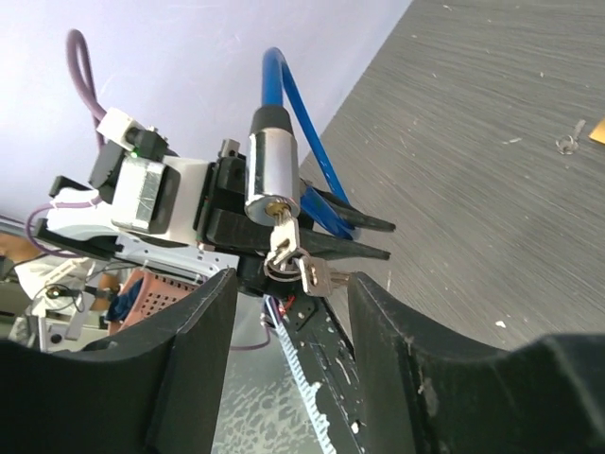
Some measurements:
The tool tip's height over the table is 0.364 m.
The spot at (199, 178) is 0.374 m above the table.
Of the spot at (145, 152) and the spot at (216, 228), the spot at (145, 152) is higher.
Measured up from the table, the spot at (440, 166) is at 0.000 m.
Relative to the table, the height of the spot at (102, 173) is 0.424 m.
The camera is 0.451 m above the table.
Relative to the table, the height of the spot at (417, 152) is 0.000 m.
